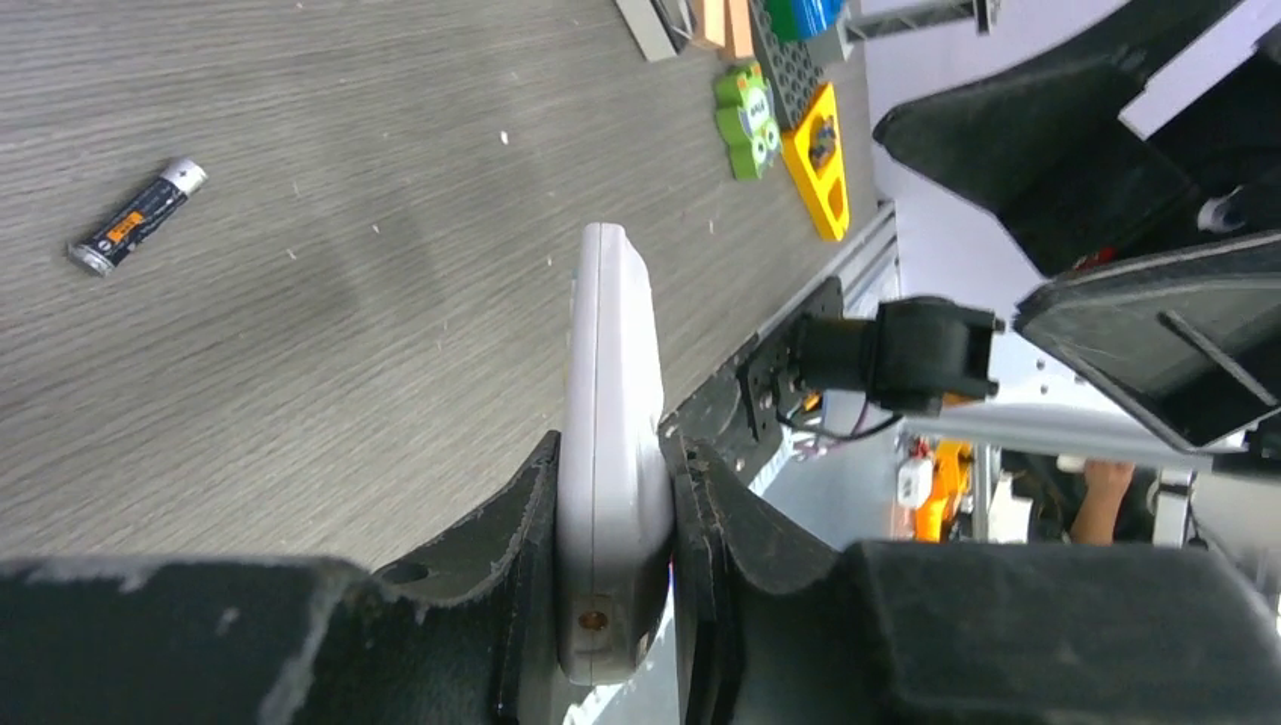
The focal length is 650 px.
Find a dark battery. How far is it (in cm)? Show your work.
Position in the image: (100, 252)
Edge pixels: (82, 264), (200, 169)
Apparent span = √((200 - 82)² + (264 - 169)²) = 151 px
True span ≈ 4.1 cm
Depth = focal length · true span / apparent span = 650 · 4.1 / 151 = 17.6 cm
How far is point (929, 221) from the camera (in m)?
0.760
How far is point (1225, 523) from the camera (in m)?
0.822
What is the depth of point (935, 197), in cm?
74.5
